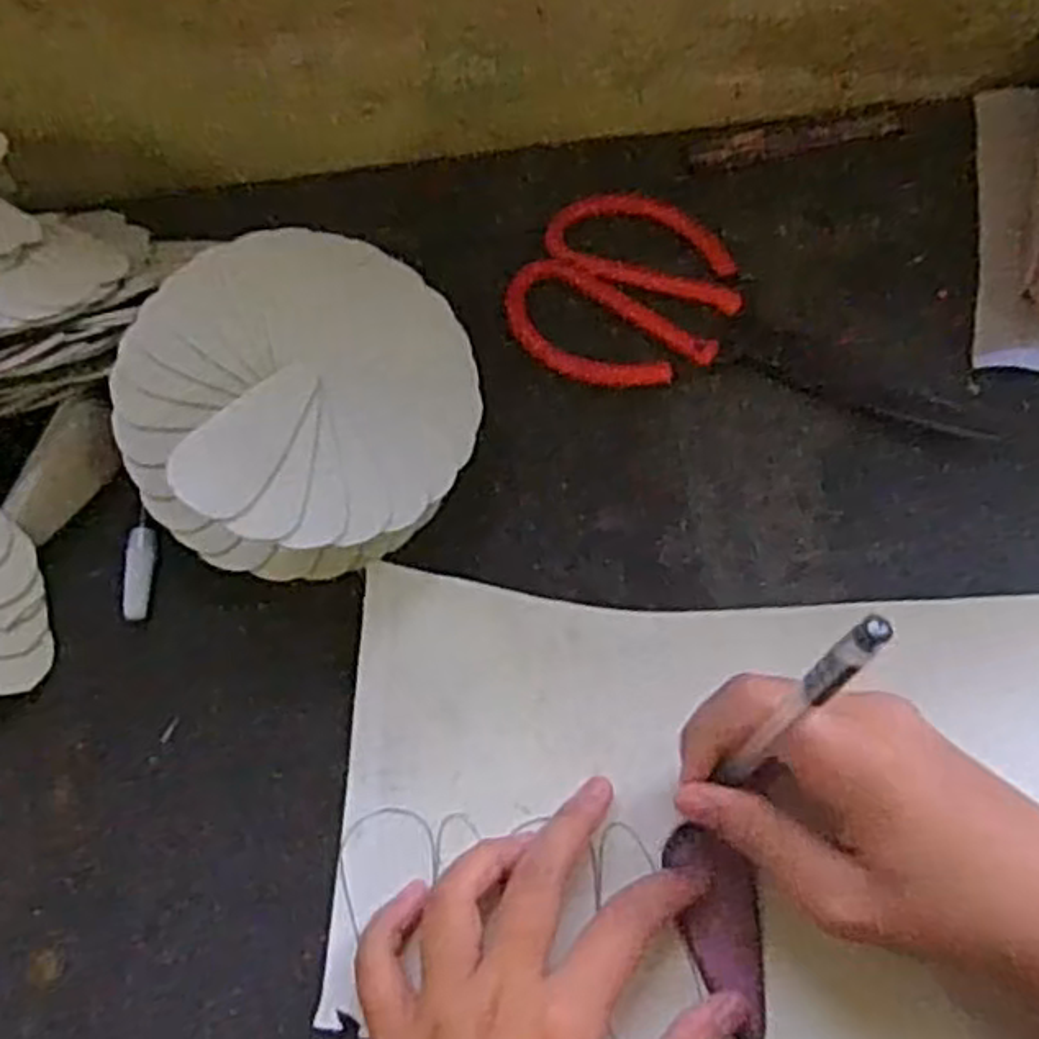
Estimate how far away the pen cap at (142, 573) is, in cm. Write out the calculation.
Edges: (143, 522), (135, 623)
Actual span parallel to the image plane ~ 4.0 cm
Span in the image = sqrt((143 - 135)**2 + (623 - 522)**2) = 101 px
Focal length ~ 1010 px
Distance from the camera = focal length * actual span / span in the image = 1010 * 4.0 / 101 = 40.0 cm
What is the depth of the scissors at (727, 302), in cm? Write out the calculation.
Edges: (521, 349), (968, 412)
Actual span parallel to the image plane ~ 19.8 cm
Span in the image = sqrt((968 - 521)**2 + (412 - 349)**2) = 451 px
Distance from the camera = focal length * actual span / span in the image = 1010 * 19.8 / 451 = 44.3 cm
